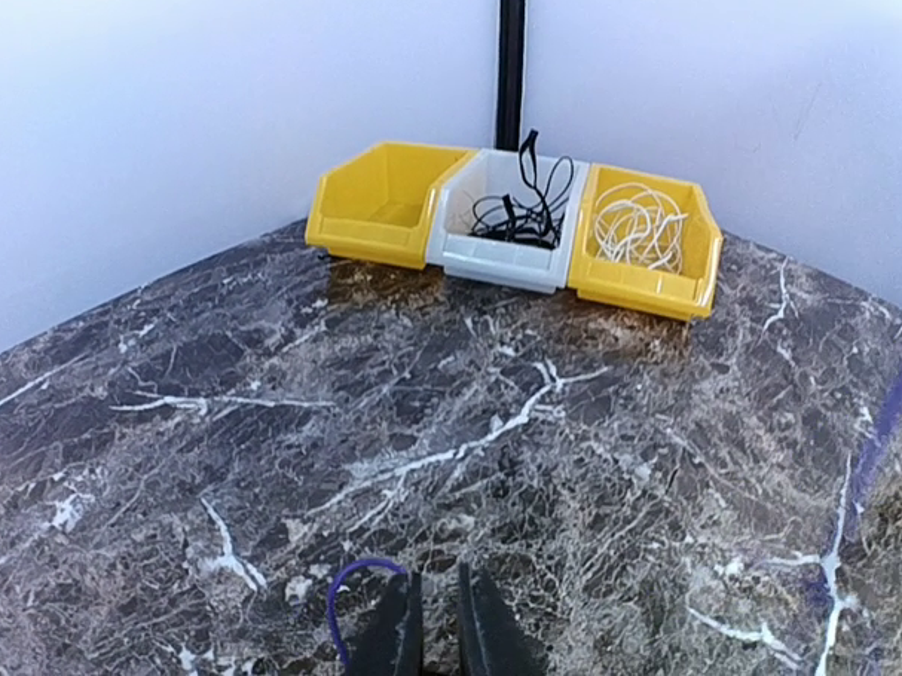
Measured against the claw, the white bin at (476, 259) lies right.
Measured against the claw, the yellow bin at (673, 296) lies right.
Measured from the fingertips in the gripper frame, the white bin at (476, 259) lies 1.3 inches right, 1.4 inches down and 13.4 inches forward.
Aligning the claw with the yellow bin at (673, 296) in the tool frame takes 7.4 inches right and 1.7 inches down.
